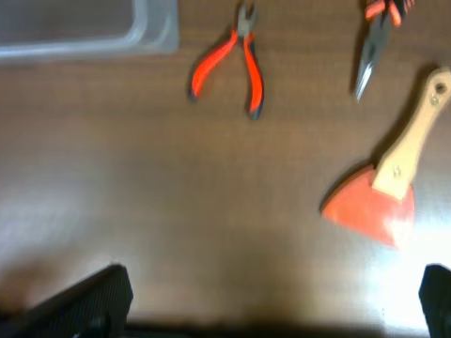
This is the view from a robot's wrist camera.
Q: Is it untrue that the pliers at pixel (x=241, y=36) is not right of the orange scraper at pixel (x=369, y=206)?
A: no
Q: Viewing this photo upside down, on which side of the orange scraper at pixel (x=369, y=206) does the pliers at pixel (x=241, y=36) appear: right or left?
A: right
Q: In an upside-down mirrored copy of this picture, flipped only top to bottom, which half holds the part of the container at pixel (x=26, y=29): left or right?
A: left
